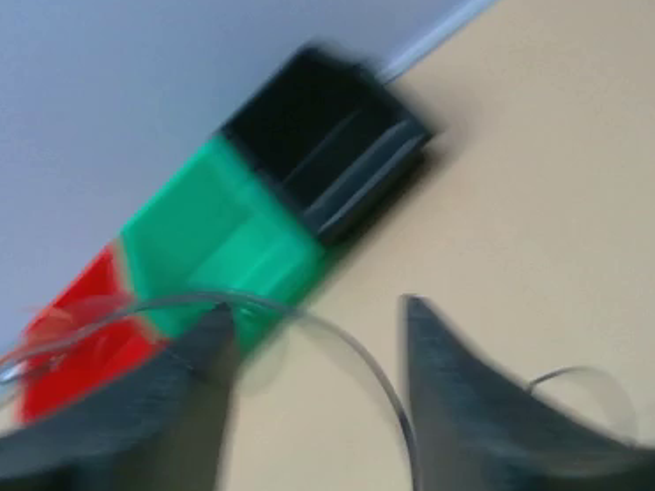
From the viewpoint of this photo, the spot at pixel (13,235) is 70.9 centimetres away.
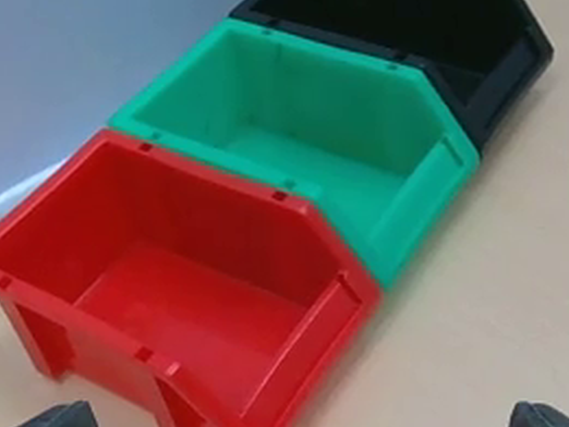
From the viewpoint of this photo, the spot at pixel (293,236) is 44.5 centimetres away.
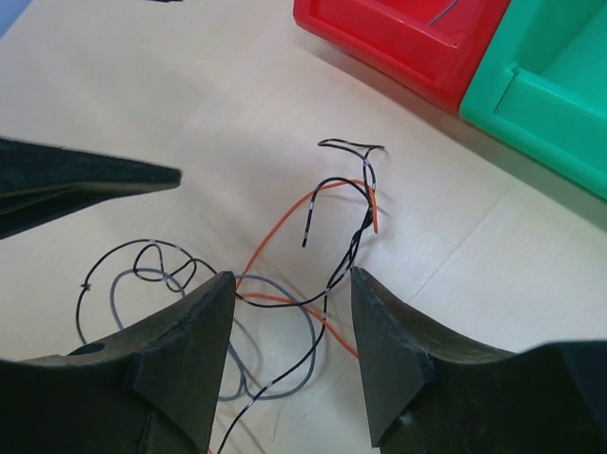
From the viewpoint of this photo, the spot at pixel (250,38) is 27.9 centimetres away.
